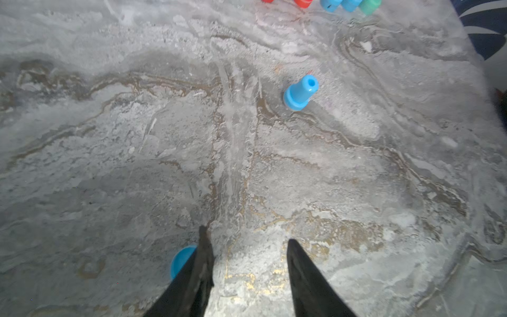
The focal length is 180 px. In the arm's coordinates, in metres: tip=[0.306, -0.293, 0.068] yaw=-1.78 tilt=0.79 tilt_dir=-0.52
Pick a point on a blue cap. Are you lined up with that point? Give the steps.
Blue cap: pixel (298, 94)
Going straight down, the gripper lands at: (229, 233)
Error right in the image ≈ 0.057 m
Error up in the image ≈ 0.114 m
Image right, in the arm's axes = (cos(yaw), sin(yaw)) = (cos(-1.78), sin(-1.78)) = (-0.208, -0.978)
Image up, in the arm's axes = (-sin(yaw), cos(yaw)) = (0.978, -0.208)
Move = error right × image right + error up × image up = 0.057 × (-0.208, -0.978) + 0.114 × (0.978, -0.208) = (0.100, -0.079) m
New position = tip + move = (0.306, -0.293) + (0.100, -0.079) = (0.406, -0.372) m
Length of the move = √(0.100² + (-0.079)²) = 0.127 m
Lined up (within 0.02 m)? 0.127 ≥ 0.02, so no
